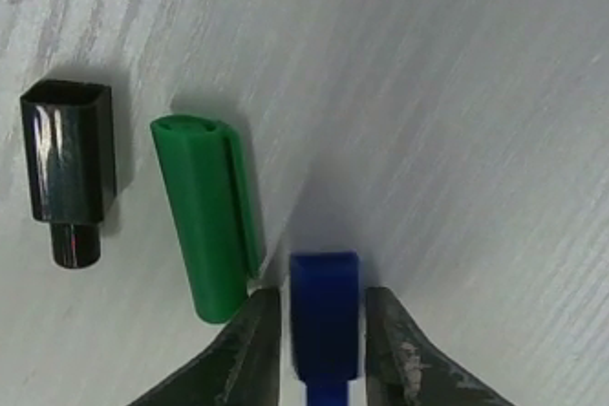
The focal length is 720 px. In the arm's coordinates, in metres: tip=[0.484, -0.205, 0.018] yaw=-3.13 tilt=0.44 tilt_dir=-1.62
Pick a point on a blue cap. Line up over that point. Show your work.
Blue cap: at (324, 346)
Going straight down, the gripper lands at: (319, 302)
Error right in the picture: about 0.001 m
Error up in the picture: about -0.004 m
Picture right, in the arm's axes = (cos(yaw), sin(yaw)) = (cos(-3.13), sin(-3.13)) = (-1.000, -0.012)
Picture up, in the arm's axes = (-sin(yaw), cos(yaw)) = (0.012, -1.000)
Move = error right * picture right + error up * picture up = 0.001 * (-1.000, -0.012) + (-0.004) * (0.012, -1.000) = (-0.001, 0.004) m
New position = tip + move = (0.484, -0.205) + (-0.001, 0.004) = (0.483, -0.201) m
Length of the move = sqrt((-0.001)^2 + 0.004^2) = 0.004 m
Lined up before the move (within 0.02 m)? 0.004 < 0.02, so yes
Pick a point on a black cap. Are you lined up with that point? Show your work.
Black cap: at (68, 165)
Going straight down, the gripper lands at: (319, 302)
Error right in the picture: about -0.043 m
Error up in the picture: about 0.036 m
Picture right, in the arm's axes = (cos(yaw), sin(yaw)) = (cos(-3.13), sin(-3.13)) = (-1.000, -0.012)
Picture up, in the arm's axes = (-sin(yaw), cos(yaw)) = (0.012, -1.000)
Move = error right * picture right + error up * picture up = -0.043 * (-1.000, -0.012) + 0.036 * (0.012, -1.000) = (0.043, -0.035) m
New position = tip + move = (0.484, -0.205) + (0.043, -0.035) = (0.527, -0.240) m
Length of the move = sqrt(0.043^2 + (-0.035)^2) = 0.055 m
Lined up (within 0.02 m)? 0.055 >= 0.02, so no
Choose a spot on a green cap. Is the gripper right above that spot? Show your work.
Green cap: at (207, 214)
Going straight down, the gripper lands at: (319, 302)
Error right in the picture: about -0.020 m
Error up in the picture: about 0.026 m
Picture right, in the arm's axes = (cos(yaw), sin(yaw)) = (cos(-3.13), sin(-3.13)) = (-1.000, -0.012)
Picture up, in the arm's axes = (-sin(yaw), cos(yaw)) = (0.012, -1.000)
Move = error right * picture right + error up * picture up = -0.020 * (-1.000, -0.012) + 0.026 * (0.012, -1.000) = (0.020, -0.026) m
New position = tip + move = (0.484, -0.205) + (0.020, -0.026) = (0.504, -0.231) m
Length of the move = sqrt(0.020^2 + (-0.026)^2) = 0.033 m
Lined up (within 0.02 m)? 0.033 >= 0.02, so no
